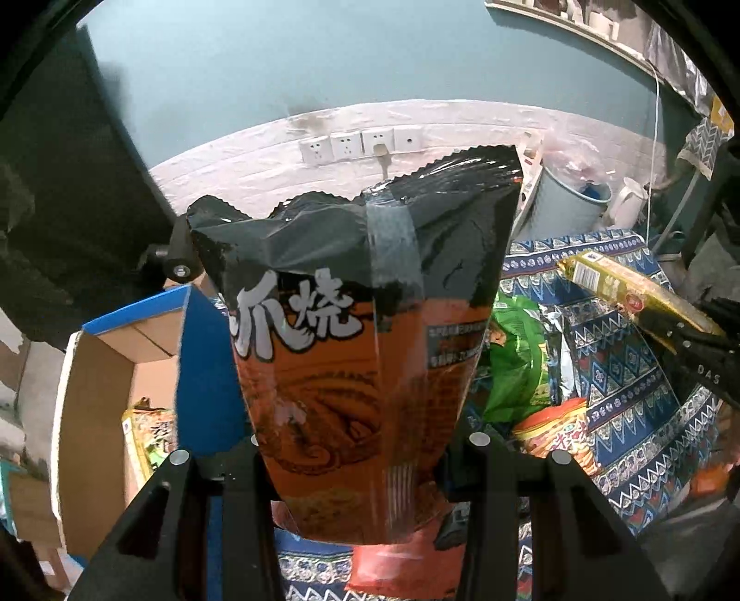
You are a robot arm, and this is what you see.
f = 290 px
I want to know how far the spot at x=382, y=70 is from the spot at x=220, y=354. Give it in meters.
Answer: approx. 0.693 meters
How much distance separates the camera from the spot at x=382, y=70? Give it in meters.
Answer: approx. 0.498 meters
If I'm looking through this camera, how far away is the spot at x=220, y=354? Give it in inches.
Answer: approx. 9.5 inches
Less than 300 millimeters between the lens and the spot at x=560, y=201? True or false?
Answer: false
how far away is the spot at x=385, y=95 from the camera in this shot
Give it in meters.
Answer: approx. 0.559 meters
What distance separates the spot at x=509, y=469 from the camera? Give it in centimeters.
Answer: approx. 6.2 centimeters
